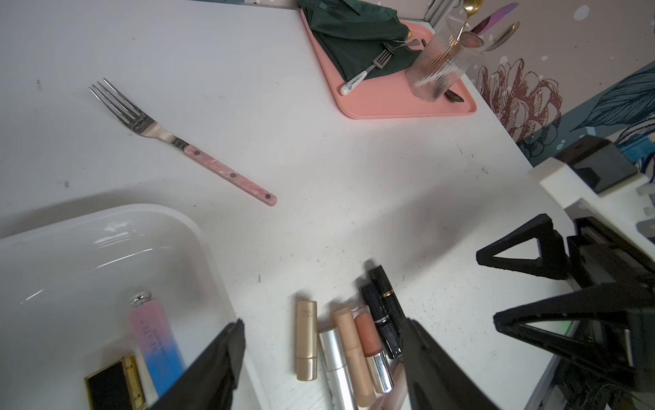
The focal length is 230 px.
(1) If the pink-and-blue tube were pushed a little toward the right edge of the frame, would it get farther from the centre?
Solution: No.
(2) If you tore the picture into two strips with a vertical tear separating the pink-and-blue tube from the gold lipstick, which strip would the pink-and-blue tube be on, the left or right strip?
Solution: Left.
